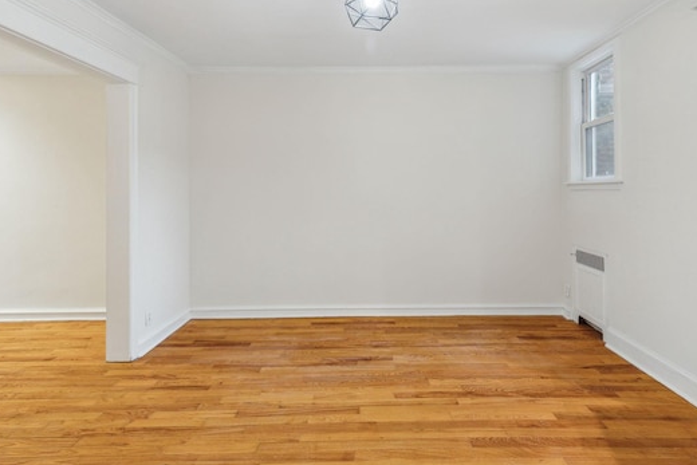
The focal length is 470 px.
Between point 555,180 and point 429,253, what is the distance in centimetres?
151

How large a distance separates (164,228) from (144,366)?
126 centimetres

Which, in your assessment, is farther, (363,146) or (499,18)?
(363,146)

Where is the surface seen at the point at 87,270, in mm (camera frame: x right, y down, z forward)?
(-2667, 387, 4979)

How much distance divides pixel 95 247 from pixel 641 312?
5006mm

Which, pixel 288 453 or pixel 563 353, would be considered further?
pixel 563 353

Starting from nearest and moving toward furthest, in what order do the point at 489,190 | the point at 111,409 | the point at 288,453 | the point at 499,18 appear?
the point at 288,453 → the point at 111,409 → the point at 499,18 → the point at 489,190

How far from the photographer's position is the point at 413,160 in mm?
4893

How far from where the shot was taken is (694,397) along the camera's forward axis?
2748 millimetres

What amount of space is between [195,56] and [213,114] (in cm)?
61

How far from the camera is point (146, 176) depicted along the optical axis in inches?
157

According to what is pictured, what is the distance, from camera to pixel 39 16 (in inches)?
109

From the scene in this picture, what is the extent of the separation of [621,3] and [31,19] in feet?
12.0

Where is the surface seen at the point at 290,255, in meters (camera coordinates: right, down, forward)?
(-0.60, 0.24, 4.97)

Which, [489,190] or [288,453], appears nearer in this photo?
[288,453]

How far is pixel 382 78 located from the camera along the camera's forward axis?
487 cm

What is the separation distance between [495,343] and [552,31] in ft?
8.54

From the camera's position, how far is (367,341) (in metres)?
4.16

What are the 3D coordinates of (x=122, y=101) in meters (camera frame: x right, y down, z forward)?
(-1.72, -1.00, 3.71)

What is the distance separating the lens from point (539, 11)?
3338 mm

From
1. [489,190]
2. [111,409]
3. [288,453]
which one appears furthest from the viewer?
[489,190]

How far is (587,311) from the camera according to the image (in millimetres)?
4242

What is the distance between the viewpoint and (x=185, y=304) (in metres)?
4.88
